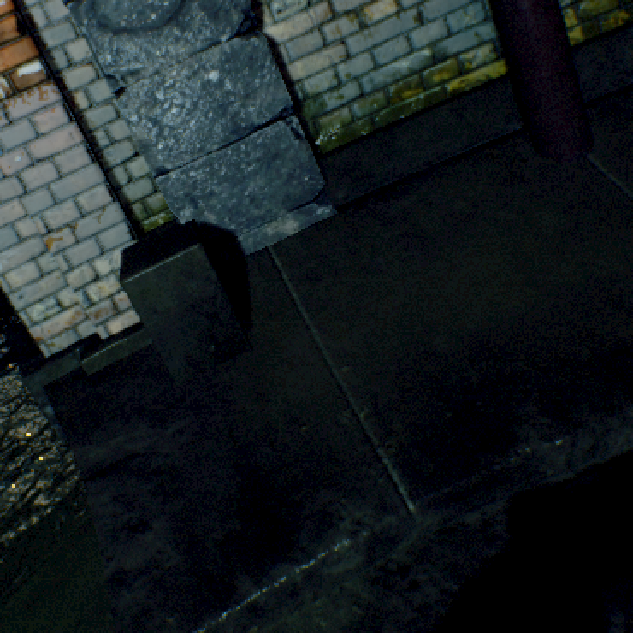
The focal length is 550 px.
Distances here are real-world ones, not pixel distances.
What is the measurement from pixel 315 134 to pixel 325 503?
5.32ft

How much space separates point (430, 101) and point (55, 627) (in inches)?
97.1

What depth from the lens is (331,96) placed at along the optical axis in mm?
2419

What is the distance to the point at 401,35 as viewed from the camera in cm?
235

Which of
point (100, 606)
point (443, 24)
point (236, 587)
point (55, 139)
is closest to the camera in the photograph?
point (236, 587)

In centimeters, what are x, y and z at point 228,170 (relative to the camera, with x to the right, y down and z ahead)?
(-38, -63, 226)

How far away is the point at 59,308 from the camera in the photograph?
8.13ft

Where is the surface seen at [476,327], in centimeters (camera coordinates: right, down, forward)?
(52, 2, 191)

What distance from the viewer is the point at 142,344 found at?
2404mm

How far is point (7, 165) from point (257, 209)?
1062 millimetres

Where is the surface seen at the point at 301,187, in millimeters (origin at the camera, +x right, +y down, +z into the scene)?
(-69, -577, 2369)

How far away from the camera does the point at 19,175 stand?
2087mm

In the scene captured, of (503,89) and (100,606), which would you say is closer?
(100,606)

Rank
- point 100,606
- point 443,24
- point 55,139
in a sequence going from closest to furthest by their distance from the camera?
point 100,606, point 55,139, point 443,24

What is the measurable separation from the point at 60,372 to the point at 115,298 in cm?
44

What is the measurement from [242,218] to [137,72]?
745 millimetres

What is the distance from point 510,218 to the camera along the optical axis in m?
2.21

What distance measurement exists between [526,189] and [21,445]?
272 cm

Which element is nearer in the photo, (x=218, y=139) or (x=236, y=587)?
(x=236, y=587)

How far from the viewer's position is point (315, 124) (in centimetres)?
245

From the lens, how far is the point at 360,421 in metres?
1.76

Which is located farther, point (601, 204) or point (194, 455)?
point (601, 204)

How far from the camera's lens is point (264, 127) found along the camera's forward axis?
7.37ft
